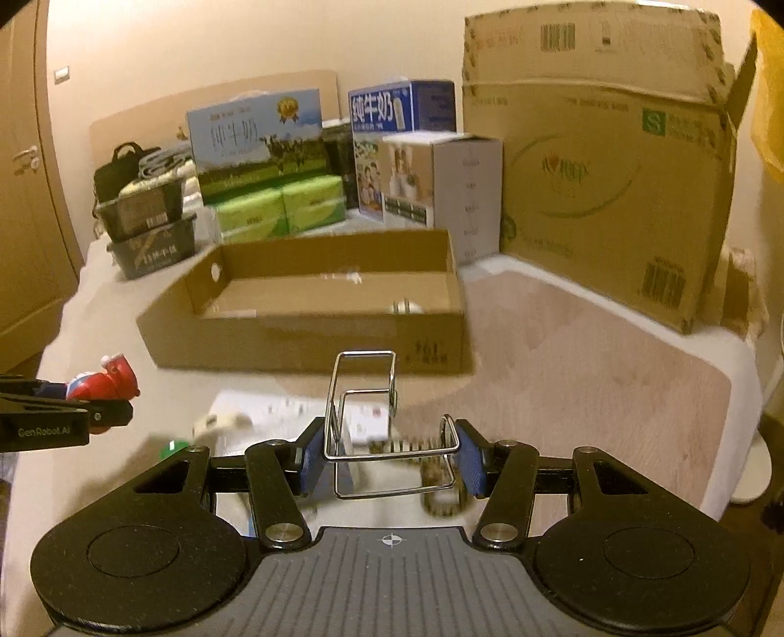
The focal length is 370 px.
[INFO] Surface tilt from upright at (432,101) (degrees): 1
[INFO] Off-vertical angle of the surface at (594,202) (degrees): 0
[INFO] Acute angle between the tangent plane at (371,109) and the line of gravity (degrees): 1
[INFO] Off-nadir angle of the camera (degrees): 58
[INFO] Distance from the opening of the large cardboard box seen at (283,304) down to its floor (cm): 6.3
